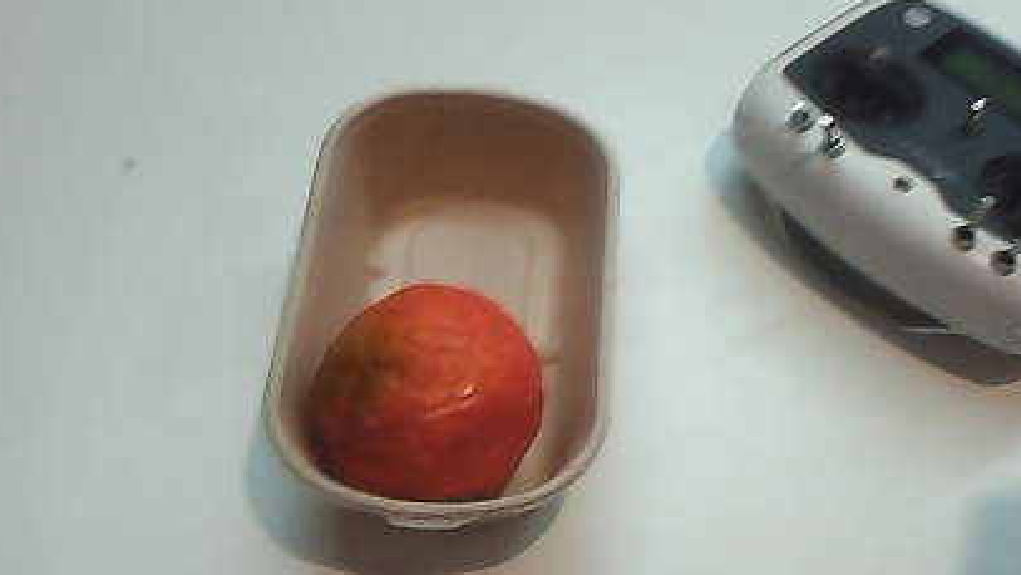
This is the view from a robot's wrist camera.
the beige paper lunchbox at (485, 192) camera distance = 483 millimetres
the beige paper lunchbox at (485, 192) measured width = 112 millimetres
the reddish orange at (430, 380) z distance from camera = 358 millimetres
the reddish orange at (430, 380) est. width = 76 millimetres
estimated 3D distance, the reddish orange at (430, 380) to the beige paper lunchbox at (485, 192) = 147 millimetres
